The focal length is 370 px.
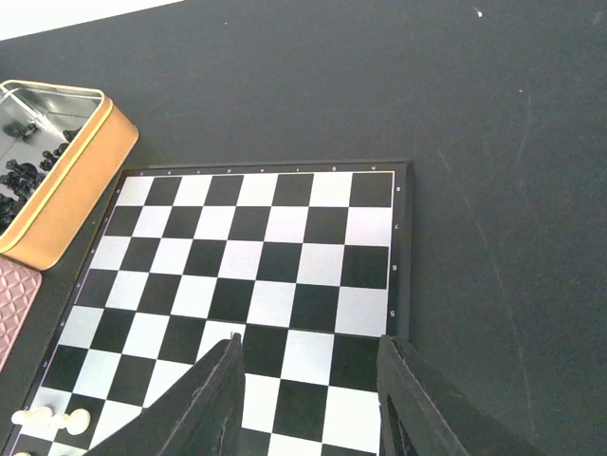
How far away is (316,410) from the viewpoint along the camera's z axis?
223mm

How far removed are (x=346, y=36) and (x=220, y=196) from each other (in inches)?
9.16

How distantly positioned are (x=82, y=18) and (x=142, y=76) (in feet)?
0.839

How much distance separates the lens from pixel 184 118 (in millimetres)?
407

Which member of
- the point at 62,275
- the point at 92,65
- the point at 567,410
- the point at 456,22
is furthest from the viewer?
the point at 92,65

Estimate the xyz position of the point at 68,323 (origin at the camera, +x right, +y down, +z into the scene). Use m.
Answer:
(-0.188, 0.077, 0.299)

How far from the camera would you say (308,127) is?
1.157 feet

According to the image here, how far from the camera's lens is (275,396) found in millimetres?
233

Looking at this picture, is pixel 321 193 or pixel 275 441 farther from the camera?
pixel 321 193

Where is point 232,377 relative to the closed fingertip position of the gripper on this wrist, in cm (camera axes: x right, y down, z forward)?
(-1.8, 0.0, -1.3)

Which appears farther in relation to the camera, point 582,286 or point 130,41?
point 130,41

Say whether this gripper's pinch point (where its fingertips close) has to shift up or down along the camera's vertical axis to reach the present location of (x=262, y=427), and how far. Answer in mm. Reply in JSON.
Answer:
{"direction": "down", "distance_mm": 88}

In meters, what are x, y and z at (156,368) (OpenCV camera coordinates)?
(-0.101, 0.098, 0.261)

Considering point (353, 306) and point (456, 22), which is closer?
point (353, 306)

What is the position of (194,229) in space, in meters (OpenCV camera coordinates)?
(-0.087, 0.000, 0.310)

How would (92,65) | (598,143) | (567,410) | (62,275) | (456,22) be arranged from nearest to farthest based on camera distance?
(567,410), (598,143), (62,275), (456,22), (92,65)

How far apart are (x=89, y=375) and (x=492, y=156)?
1.148ft

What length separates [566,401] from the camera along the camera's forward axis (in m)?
0.208

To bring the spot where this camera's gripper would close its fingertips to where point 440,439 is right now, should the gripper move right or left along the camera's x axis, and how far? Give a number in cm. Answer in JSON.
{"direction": "right", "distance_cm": 1.8}

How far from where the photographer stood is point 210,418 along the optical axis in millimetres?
67

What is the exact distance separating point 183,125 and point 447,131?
0.267 meters

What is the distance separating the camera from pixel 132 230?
328mm

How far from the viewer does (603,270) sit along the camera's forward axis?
23.4 cm

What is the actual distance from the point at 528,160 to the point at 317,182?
0.534ft

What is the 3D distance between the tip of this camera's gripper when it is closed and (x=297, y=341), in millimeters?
156

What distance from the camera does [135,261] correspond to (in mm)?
310
